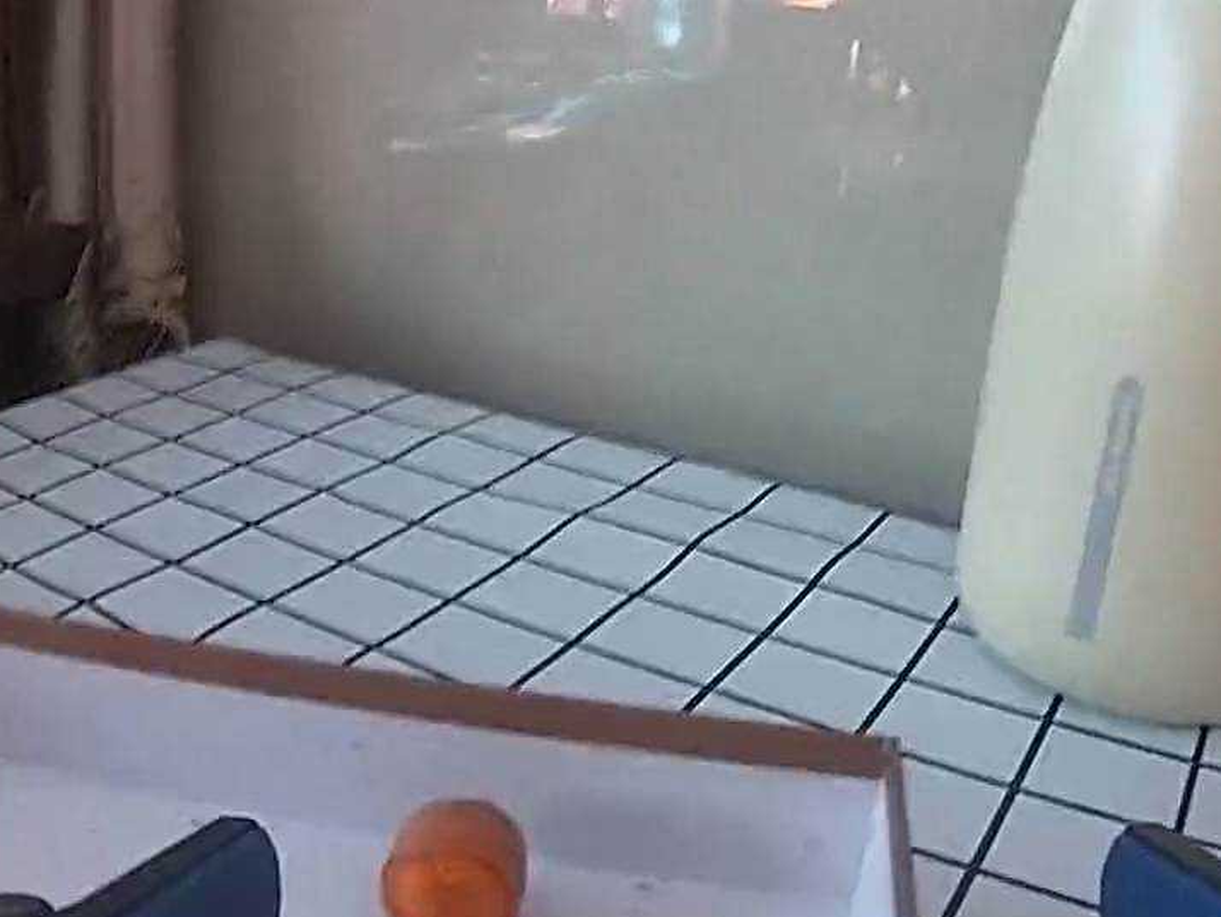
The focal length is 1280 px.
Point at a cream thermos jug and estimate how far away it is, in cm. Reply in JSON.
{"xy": [1215, 230], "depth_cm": 31.6}
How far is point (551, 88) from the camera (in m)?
0.558
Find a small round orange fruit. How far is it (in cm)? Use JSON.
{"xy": [454, 869], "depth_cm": 24.9}
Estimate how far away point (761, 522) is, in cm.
48.1
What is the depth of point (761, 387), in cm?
55.5
